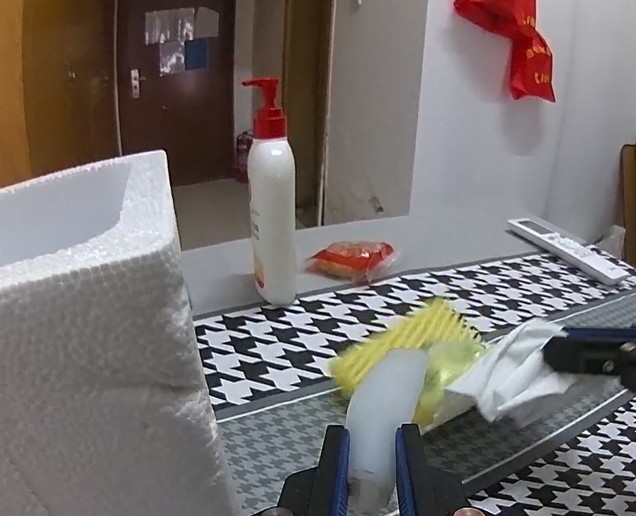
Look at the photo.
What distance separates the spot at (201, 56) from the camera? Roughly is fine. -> About 3.3 m
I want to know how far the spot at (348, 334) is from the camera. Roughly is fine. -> About 0.3 m
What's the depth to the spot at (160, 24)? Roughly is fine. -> About 3.1 m
